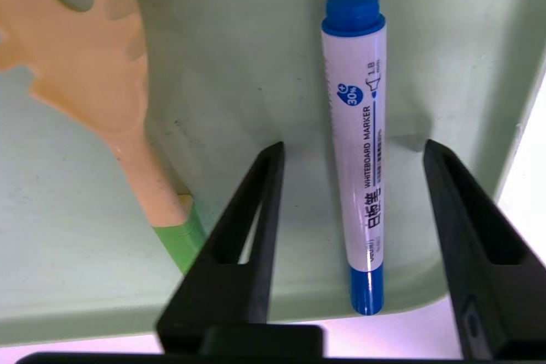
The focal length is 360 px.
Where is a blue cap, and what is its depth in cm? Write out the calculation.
Position in the image: (354, 18)
Opposite edges: (326, 12), (380, 12)
Size in pixels = 380 - 326 = 54 px
Actual size: about 1.3 cm
Distance from the camera = focal length * actual size / size in pixels = 360 * 1.3 / 54 = 8.7 cm
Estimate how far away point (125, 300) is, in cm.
18.0
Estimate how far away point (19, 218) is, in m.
0.138
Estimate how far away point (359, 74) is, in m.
0.090
